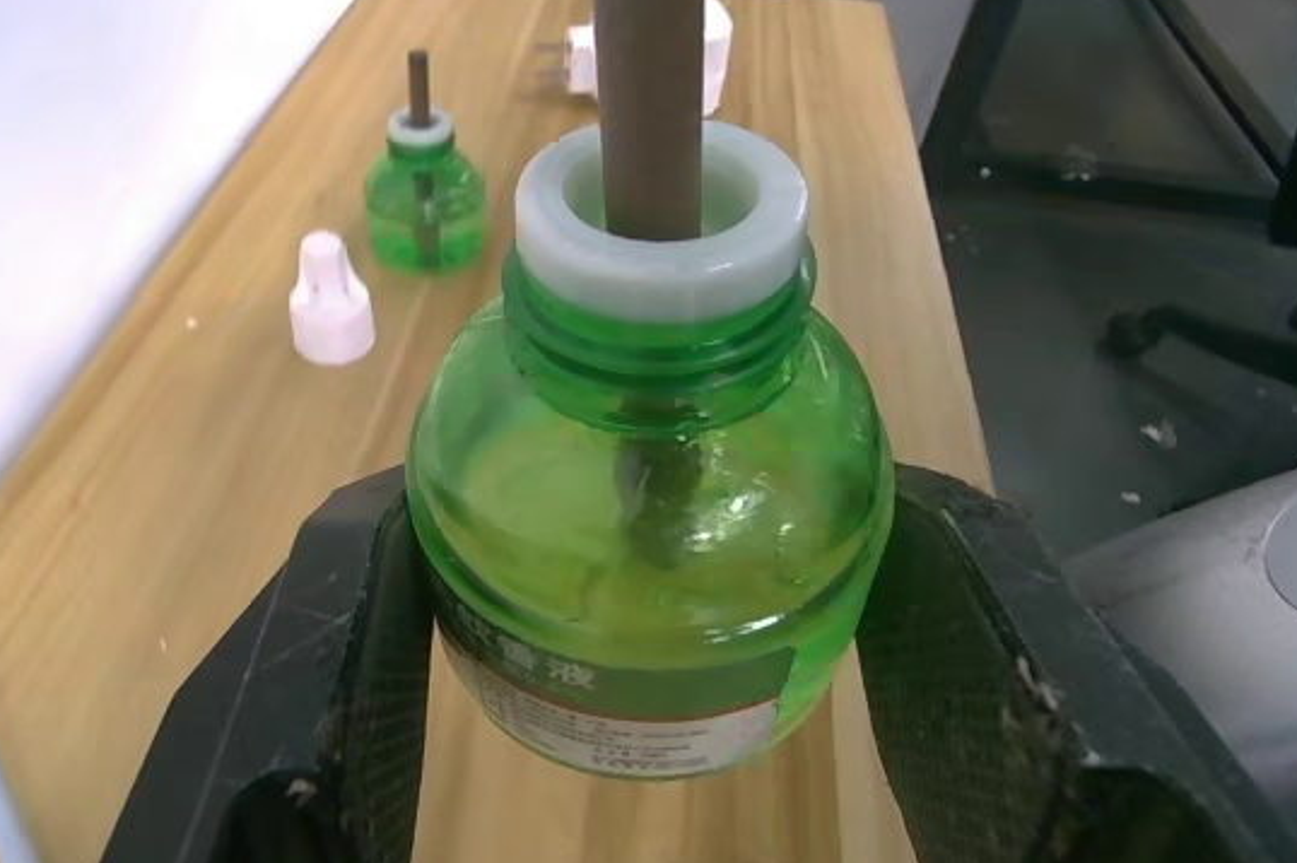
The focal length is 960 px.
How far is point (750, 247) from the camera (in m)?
0.06
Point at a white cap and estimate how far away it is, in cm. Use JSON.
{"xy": [331, 300], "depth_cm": 30.5}
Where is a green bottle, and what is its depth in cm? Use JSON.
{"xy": [644, 533], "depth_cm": 7.1}
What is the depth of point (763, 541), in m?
0.07
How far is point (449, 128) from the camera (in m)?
0.33
